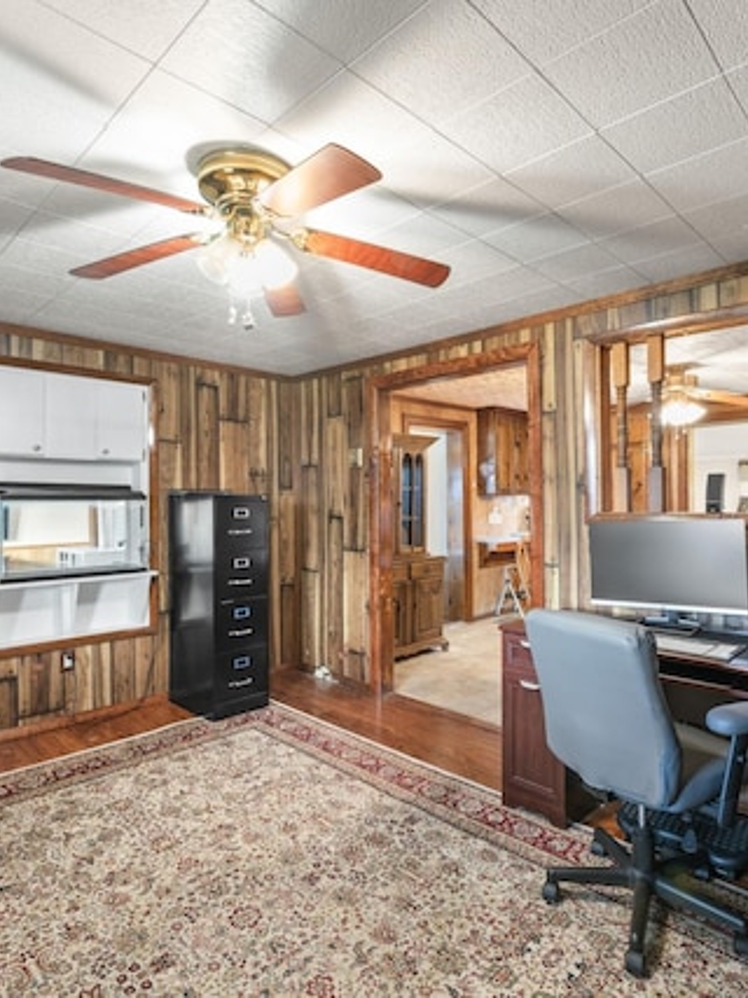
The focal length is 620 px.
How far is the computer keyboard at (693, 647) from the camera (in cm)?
242.6
